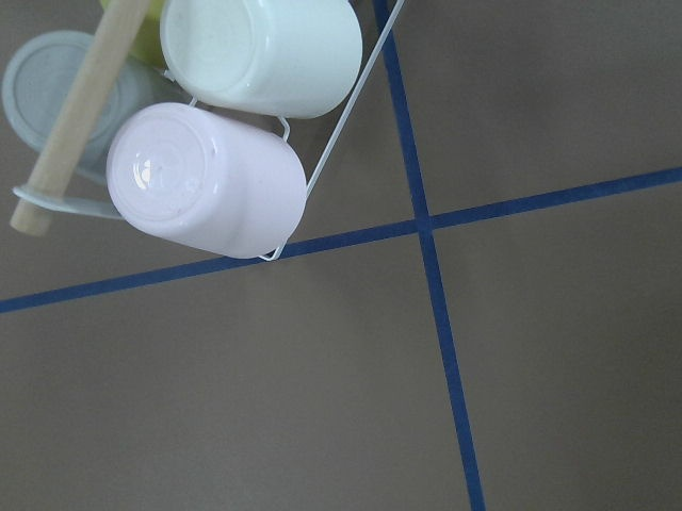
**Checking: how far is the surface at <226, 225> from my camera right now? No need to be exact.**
Approximately 22cm.

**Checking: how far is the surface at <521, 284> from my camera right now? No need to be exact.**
Approximately 35cm.

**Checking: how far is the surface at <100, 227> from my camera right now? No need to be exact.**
Approximately 38cm.

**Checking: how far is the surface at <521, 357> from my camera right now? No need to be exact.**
Approximately 35cm.

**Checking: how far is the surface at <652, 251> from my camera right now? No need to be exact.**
Approximately 34cm.

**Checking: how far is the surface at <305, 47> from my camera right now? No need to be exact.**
Approximately 22cm.

